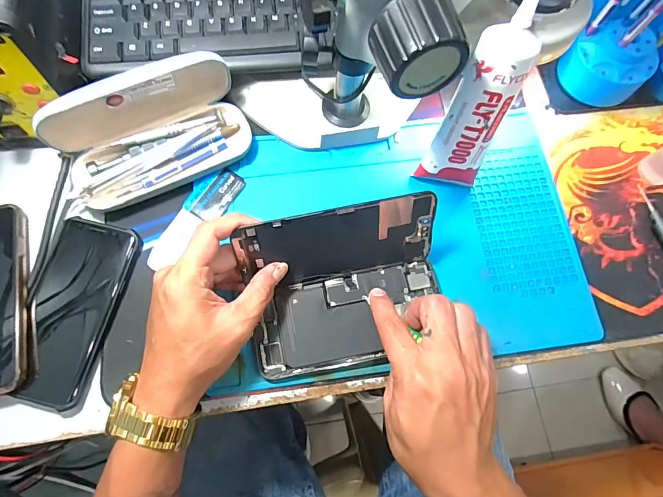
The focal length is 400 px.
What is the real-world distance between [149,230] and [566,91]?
432mm

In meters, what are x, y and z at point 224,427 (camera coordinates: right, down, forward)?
(-0.135, 0.224, 0.488)

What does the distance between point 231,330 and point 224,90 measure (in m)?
0.225

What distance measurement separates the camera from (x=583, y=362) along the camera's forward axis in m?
1.067

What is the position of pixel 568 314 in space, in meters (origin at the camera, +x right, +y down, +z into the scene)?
(0.207, 0.058, 0.359)

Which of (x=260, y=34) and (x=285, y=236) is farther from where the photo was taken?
(x=260, y=34)

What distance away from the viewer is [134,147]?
349mm

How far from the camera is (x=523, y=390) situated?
1.047m

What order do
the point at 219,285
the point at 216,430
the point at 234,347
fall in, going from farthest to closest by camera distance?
1. the point at 216,430
2. the point at 219,285
3. the point at 234,347

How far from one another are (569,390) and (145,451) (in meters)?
1.097

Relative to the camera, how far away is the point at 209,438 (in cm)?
49.1

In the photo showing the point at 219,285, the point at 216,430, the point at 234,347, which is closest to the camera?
the point at 234,347

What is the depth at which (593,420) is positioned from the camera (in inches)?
40.38

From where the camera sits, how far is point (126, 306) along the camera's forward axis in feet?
1.102

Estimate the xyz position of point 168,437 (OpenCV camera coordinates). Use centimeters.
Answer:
(-11.3, 13.1, 26.9)

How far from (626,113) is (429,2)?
1.032 feet

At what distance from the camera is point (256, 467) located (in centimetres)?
46.7

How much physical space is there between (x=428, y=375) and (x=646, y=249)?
26.7 cm

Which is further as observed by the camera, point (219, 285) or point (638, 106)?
point (638, 106)

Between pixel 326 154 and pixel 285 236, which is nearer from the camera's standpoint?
pixel 285 236

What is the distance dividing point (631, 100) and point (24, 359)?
0.604 metres

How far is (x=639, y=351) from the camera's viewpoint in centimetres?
103.9

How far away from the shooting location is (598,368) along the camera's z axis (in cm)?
106.0
